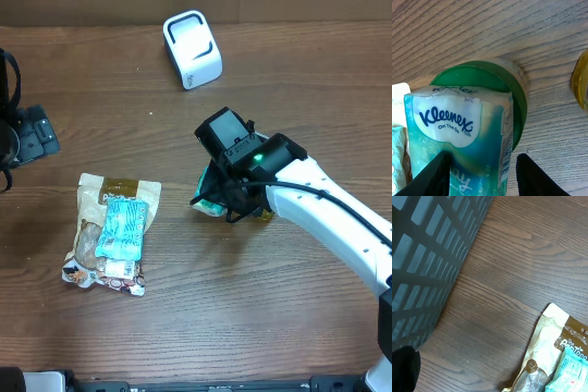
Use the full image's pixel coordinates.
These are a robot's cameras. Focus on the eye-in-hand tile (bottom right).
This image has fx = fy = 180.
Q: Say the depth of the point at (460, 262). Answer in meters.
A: 0.30 meters, roughly.
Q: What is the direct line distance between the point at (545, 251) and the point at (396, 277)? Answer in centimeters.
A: approx 26 centimeters
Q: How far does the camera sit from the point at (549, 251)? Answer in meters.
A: Depth: 0.32 meters.
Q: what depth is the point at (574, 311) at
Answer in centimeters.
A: 31 centimeters, roughly.
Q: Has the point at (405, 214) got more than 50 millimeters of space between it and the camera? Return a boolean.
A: True
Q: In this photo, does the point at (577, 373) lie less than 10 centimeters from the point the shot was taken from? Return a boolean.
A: False
